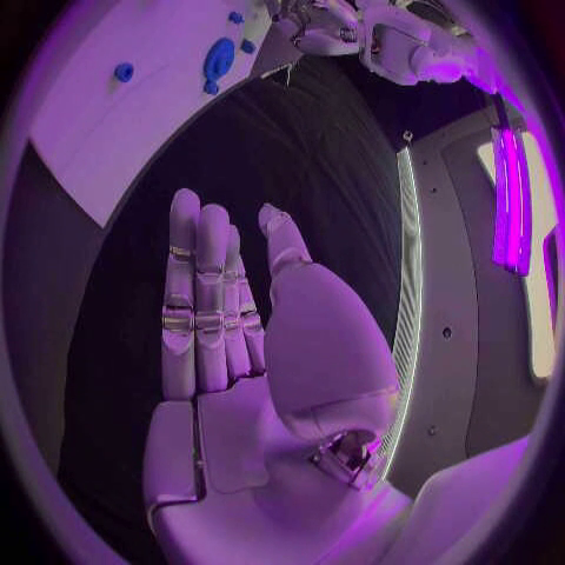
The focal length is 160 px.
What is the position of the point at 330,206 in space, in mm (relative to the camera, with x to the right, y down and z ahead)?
(266, -307, 749)

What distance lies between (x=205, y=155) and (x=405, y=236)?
1.571m

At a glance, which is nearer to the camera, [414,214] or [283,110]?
[283,110]

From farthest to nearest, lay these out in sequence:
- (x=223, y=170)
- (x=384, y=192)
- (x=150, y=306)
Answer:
(x=384, y=192)
(x=223, y=170)
(x=150, y=306)

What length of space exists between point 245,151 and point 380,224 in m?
0.973

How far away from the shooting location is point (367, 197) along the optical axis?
0.930m

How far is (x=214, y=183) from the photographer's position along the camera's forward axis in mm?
500

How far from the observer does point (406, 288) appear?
1042mm

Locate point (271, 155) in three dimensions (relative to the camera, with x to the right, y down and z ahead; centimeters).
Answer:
(-2.8, -44.1, 61.4)

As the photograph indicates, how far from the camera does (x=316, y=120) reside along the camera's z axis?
0.768m

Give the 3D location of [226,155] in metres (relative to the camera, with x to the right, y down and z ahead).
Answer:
(-0.196, -0.388, 0.521)

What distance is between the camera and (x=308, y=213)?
26.95 inches

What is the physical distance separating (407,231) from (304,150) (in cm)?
116.4

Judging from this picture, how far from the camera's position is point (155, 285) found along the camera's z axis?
0.372 meters

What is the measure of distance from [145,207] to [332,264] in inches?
29.84

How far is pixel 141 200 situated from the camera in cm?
35.1

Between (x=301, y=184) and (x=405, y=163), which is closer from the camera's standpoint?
(x=301, y=184)

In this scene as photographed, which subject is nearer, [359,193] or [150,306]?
[150,306]

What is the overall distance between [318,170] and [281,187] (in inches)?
10.37

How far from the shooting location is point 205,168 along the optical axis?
482 millimetres

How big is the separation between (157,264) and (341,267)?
0.762 metres

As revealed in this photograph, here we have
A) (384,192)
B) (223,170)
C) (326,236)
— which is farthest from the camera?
(384,192)

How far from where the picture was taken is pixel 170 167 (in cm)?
40.7
